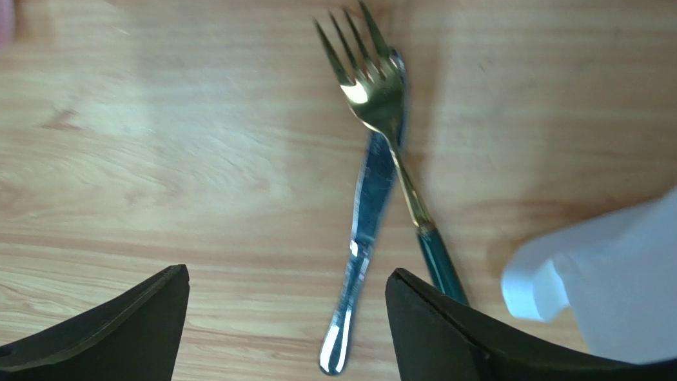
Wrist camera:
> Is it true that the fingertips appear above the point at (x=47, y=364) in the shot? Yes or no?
yes
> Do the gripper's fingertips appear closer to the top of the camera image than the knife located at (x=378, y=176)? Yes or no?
no
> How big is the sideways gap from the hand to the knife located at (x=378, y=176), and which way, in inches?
1.8 right
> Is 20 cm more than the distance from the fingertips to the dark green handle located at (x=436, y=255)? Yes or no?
yes
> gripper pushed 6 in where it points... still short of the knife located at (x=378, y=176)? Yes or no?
no
